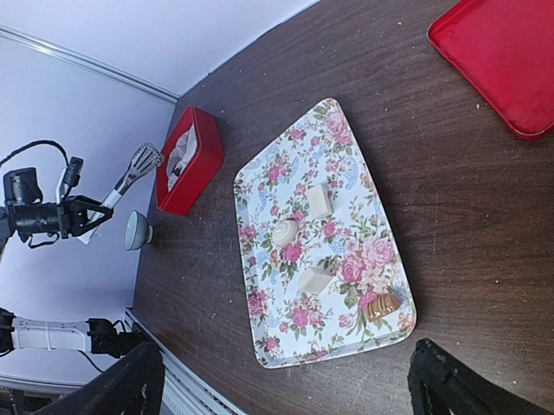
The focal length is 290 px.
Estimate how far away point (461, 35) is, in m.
0.244
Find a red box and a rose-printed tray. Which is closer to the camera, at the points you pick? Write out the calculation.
Red box: at (177, 201), depth: about 57.6 cm
Rose-printed tray: at (299, 328), depth: about 31.6 cm
Comparison: 31.6 < 57.6
Answer: rose-printed tray
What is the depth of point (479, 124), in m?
0.223
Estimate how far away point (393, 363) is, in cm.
22.9
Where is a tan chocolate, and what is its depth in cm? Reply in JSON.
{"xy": [387, 303], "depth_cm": 23.2}
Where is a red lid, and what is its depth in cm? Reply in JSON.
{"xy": [497, 41], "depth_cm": 21.3}
